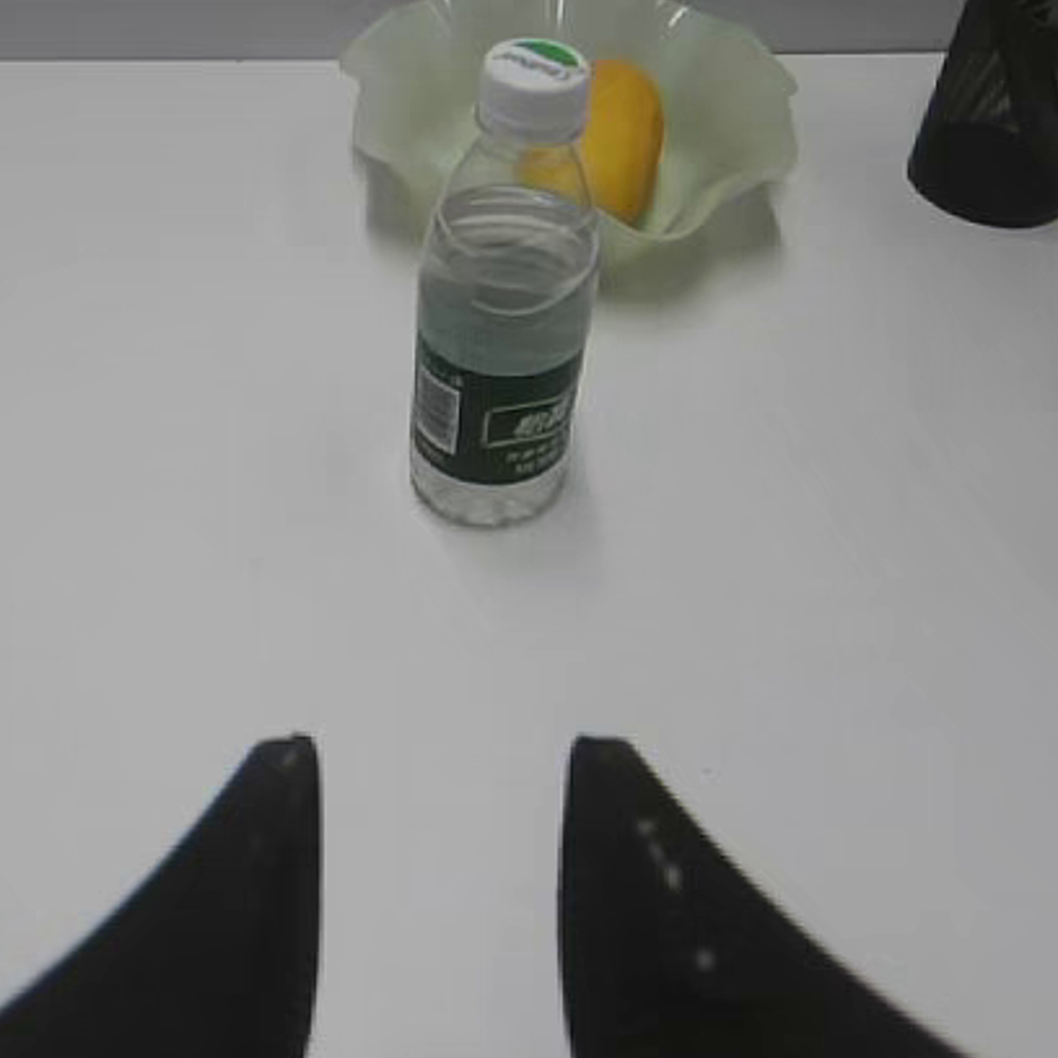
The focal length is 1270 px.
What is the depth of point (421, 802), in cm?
39.0
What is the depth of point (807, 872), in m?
0.379
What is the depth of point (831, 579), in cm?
45.6
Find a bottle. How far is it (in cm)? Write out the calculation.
Position in the image: (506, 333)
Endpoints: (421, 272), (596, 295)
Span in pixels = √((596 − 421)² + (295 − 272)²) = 177 px
Actual span ≈ 5.6 cm
Distance = focal length × actual span ÷ span in pixels = 1270 × 5.6 ÷ 177 = 40.2 cm
